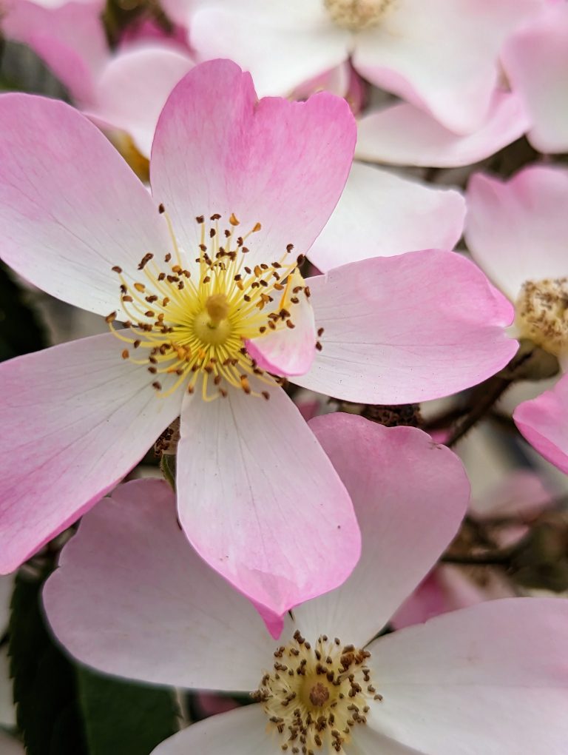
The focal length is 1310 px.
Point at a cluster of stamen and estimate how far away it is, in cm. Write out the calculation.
Location: (205, 311)
Edge pixels: (123, 357), (302, 257)
Size in the image = sqrt((302 - 123)^2 + (357 - 257)^2) = 205 px
Real size ≈ 2.4 cm
Depth = focal length * real size / size in the image = 1310 * 2.4 / 205 = 15.3 cm
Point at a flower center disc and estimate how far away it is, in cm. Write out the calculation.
Location: (316, 694)
Edge pixels: (286, 750), (346, 645)
Size in the image = sqrt((346 - 286)^2 + (750 - 645)^2) = 121 px
Real size ≈ 1.4 cm
Depth = focal length * real size / size in the image = 1310 * 1.4 / 121 = 15.2 cm
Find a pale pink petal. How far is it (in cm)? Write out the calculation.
Location: (263, 500)
Edge pixels: (214, 401), (313, 596)
Size in the image = sqrt((313 - 214)^2 + (596 - 401)^2) = 219 px
Real size ≈ 2.4 cm
Depth = focal length * real size / size in the image = 1310 * 2.4 / 219 = 14.4 cm
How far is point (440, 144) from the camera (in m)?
0.173
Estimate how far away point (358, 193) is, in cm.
17.2
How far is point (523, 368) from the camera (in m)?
0.171
